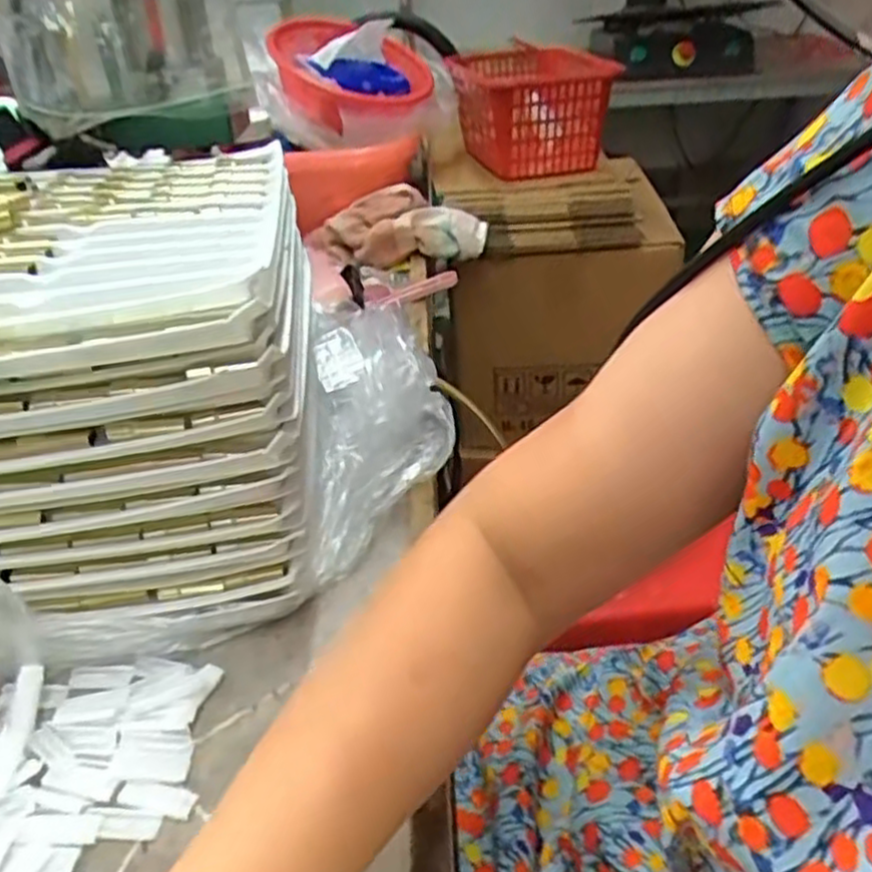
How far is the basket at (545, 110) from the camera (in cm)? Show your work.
Edges: (448, 69), (624, 69)
Physical size ≈ 25.2 cm
Size in pixels = 624 − 448 = 176 px
Focal length ≈ 750 px
Depth = focal length × physical size / size in pixels = 750 × 25.2 / 176 = 107.4 cm
